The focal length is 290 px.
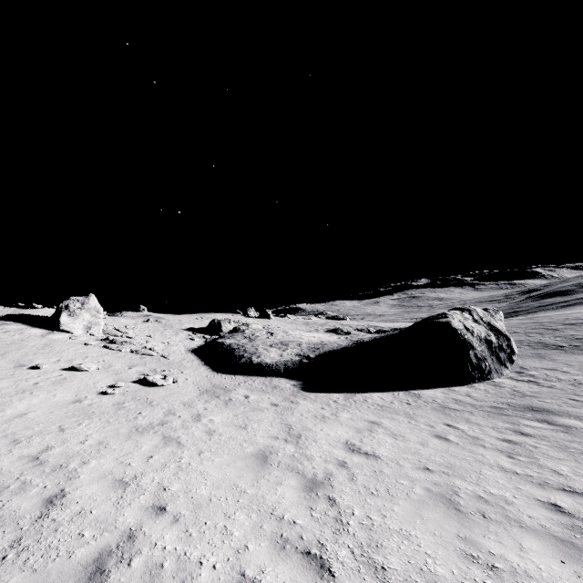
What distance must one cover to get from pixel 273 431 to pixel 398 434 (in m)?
4.09

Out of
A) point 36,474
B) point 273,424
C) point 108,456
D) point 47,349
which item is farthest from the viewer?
point 47,349

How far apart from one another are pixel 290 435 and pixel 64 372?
40.0 feet

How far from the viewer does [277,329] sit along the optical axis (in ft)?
156

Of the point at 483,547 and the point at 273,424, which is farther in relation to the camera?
the point at 273,424

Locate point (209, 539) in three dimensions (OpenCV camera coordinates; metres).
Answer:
(-1.26, 3.79, 4.45)

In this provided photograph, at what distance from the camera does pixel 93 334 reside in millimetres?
22172

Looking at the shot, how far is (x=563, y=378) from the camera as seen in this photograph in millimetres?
18453

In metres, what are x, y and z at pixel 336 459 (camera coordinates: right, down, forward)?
(1.16, 4.34, 7.52)

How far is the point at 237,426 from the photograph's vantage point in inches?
378

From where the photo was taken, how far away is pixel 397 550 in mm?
4340

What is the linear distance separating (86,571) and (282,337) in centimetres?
2244

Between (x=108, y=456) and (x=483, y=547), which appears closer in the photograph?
(x=483, y=547)

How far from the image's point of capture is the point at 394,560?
4.14 m

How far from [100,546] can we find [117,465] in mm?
2721

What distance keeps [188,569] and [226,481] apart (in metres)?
2.30

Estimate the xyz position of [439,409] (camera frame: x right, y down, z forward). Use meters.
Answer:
(6.71, 5.35, 13.21)

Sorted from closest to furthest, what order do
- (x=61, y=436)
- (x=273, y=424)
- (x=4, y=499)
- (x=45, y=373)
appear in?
(x=4, y=499) < (x=61, y=436) < (x=273, y=424) < (x=45, y=373)

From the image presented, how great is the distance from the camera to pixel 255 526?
481cm

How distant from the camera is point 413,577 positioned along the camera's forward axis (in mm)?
3867

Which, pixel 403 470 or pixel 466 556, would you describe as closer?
pixel 466 556

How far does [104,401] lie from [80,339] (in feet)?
39.4

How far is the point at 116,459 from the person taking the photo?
272 inches
